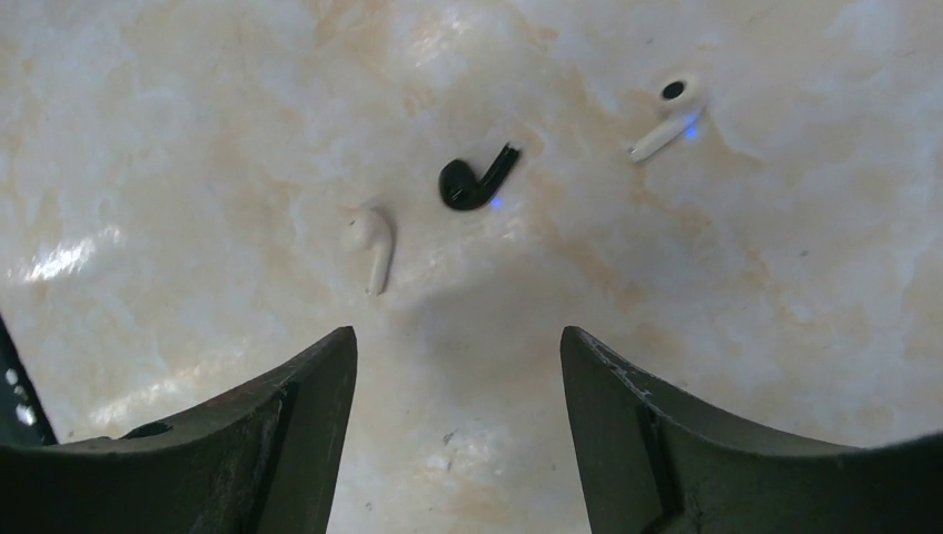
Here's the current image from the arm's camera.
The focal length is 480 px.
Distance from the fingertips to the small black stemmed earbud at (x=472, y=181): 53 mm.
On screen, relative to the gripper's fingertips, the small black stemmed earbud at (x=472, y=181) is higher.
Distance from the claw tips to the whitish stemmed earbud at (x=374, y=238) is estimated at 52 mm.
